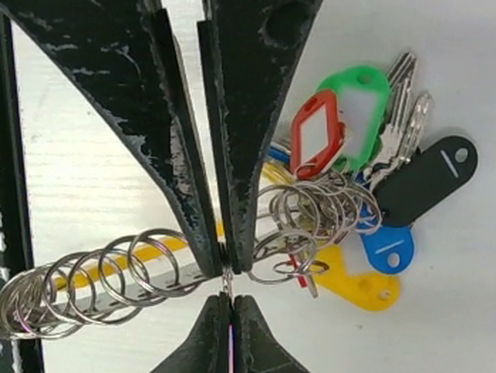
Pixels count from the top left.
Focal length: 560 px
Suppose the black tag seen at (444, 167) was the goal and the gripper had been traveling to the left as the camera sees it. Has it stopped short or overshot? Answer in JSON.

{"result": "overshot"}

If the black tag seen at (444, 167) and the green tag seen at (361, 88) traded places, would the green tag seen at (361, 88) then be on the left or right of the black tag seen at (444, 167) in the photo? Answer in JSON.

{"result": "right"}

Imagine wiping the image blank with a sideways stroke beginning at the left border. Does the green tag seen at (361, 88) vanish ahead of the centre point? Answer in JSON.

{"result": "no"}

